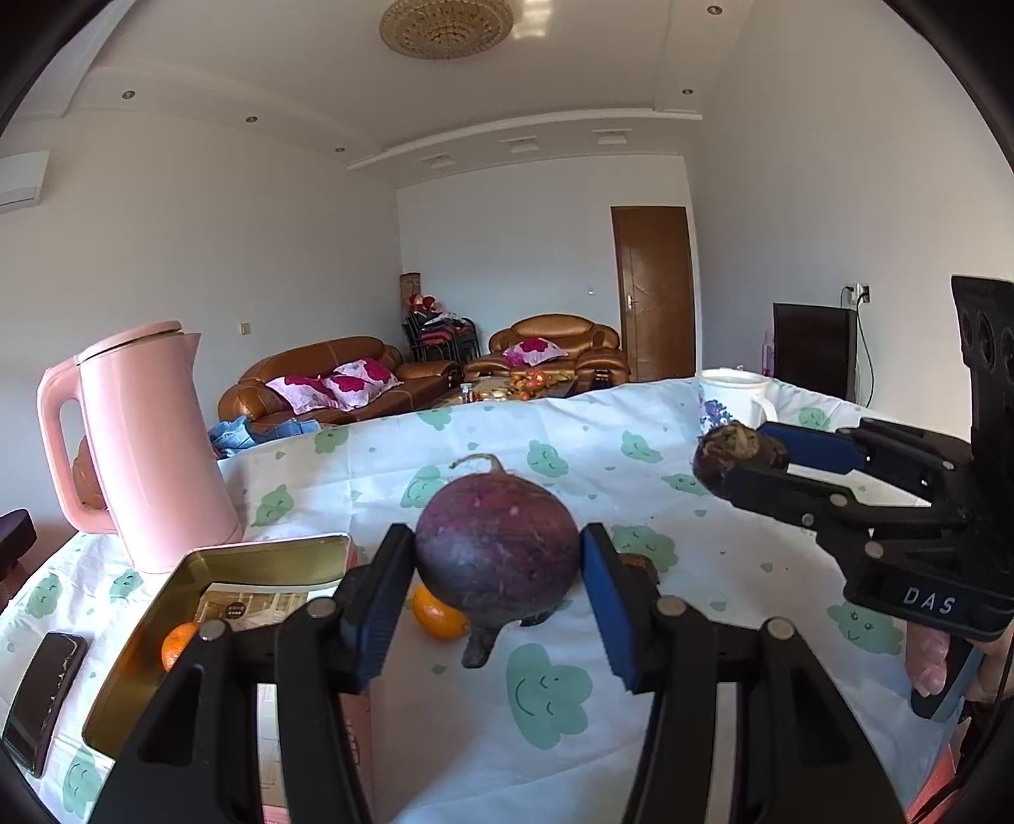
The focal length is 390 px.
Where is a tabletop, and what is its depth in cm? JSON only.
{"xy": [634, 747], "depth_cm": 12.4}
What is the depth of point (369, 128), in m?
2.626
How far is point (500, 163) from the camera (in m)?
3.742
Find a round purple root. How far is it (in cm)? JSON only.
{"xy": [498, 551], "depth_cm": 9.6}
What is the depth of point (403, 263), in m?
4.461
